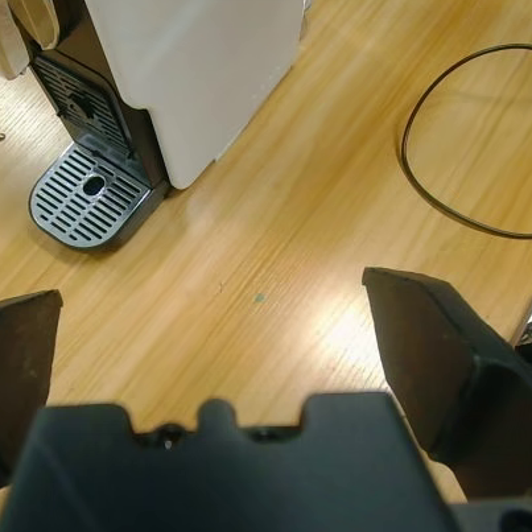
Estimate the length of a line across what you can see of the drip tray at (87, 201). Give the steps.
Actual span: about 8.7 cm
Edges: (43, 174), (132, 231)
Apparent span = sqrt((132 - 43)^2 + (231 - 174)^2) = 106 px
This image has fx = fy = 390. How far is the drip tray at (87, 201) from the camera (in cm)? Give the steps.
Depth = focal length * actual span / apparent span = 390 * 8.7 / 106 = 32.0 cm
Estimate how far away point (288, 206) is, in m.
0.324
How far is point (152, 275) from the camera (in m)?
0.316
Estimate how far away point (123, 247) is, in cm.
32.4
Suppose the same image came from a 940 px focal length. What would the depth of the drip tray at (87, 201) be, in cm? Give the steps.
Depth = focal length * actual span / apparent span = 940 * 8.7 / 106 = 77.2 cm
